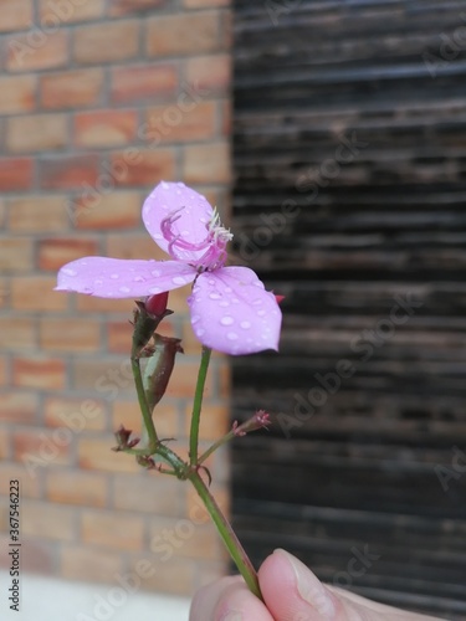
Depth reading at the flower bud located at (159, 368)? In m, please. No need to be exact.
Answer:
Estimated at 0.16 m.
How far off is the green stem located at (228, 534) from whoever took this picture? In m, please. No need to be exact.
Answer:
0.16 m.
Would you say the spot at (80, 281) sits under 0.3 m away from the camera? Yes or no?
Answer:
Yes
